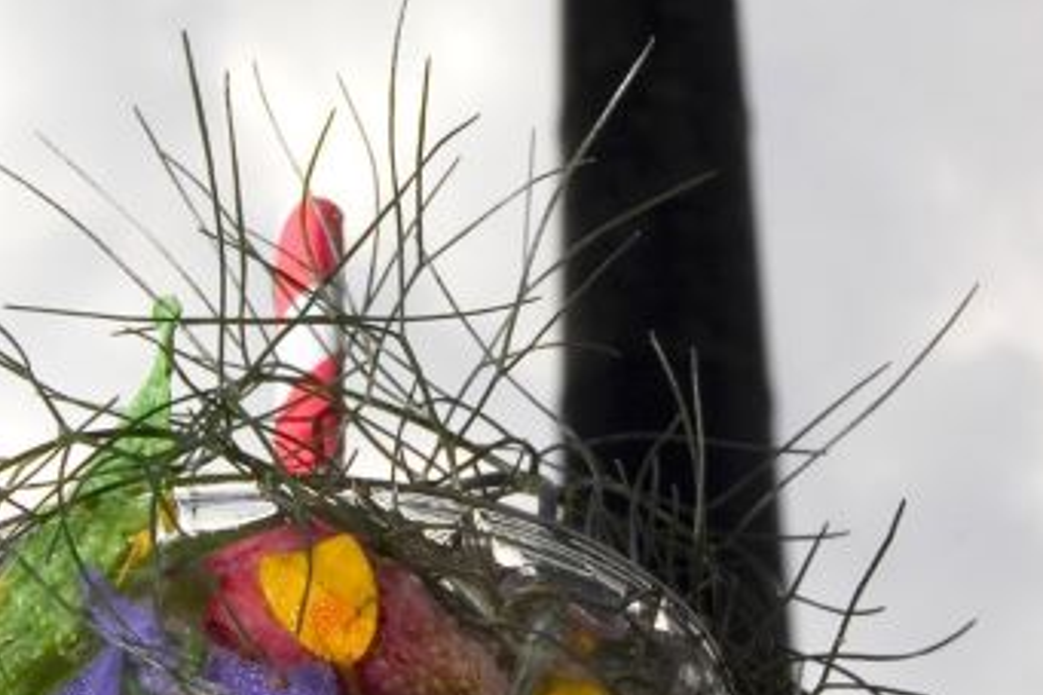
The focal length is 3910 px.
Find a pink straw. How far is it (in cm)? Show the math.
Position in the image: (310, 338)
Edges: (307, 473), (310, 194)
Size in the image = sqrt((310 - 307)**2 + (473 - 194)**2) = 279 px
Real size ~ 2.7 cm
Depth = focal length * real size / size in the image = 3910 * 2.7 / 279 = 37.8 cm
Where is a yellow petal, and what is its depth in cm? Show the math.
Position in the image: (325, 598)
Edges: (289, 552), (365, 653)
Size in the image = sqrt((365 - 289)**2 + (653 - 552)**2) = 126 px
Real size ~ 1.1 cm
Depth = focal length * real size / size in the image = 3910 * 1.1 / 126 = 34.1 cm
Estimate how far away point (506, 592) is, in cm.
34.0
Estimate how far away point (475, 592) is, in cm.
33.8
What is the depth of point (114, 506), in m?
0.346
